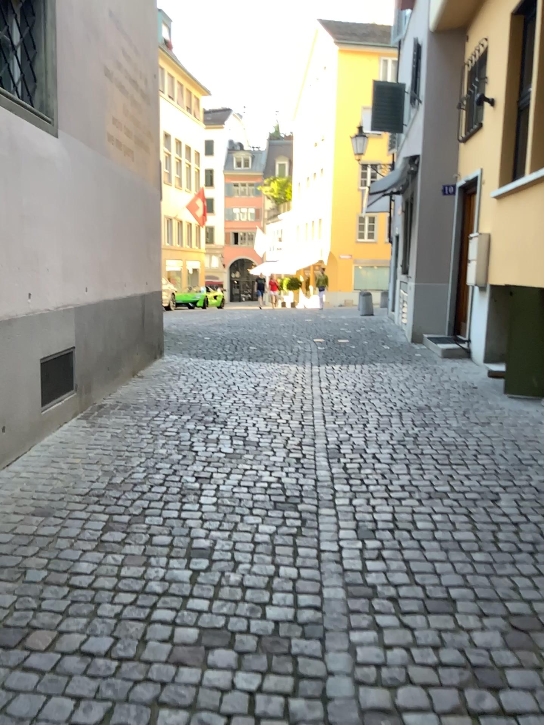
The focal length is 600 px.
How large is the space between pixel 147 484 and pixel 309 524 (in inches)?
40.0

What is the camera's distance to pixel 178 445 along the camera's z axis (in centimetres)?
431

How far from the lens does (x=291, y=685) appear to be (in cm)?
185

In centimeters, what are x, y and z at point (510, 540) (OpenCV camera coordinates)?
(113, 88, 283)

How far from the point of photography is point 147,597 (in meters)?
2.30

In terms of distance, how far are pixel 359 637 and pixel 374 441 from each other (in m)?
2.43

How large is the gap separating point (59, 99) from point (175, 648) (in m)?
3.71

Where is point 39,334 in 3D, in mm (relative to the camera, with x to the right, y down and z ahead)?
(-1537, -135, 4000)

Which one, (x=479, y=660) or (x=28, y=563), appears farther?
(x=28, y=563)

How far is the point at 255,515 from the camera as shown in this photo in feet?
10.3

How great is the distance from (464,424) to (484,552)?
7.43 ft

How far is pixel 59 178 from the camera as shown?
4211mm

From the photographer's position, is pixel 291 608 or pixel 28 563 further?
pixel 28 563

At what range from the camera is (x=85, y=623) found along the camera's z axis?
2109mm

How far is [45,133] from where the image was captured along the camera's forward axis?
391 centimetres

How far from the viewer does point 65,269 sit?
14.4 feet

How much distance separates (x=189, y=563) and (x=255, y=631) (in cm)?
56

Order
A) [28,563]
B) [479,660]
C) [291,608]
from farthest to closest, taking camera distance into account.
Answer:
1. [28,563]
2. [291,608]
3. [479,660]

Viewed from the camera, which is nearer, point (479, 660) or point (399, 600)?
point (479, 660)

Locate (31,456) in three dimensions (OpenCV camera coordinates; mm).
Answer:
(-1549, 656, 3887)

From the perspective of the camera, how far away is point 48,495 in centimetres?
324

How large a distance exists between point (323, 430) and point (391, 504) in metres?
1.51

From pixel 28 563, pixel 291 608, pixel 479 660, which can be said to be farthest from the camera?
pixel 28 563
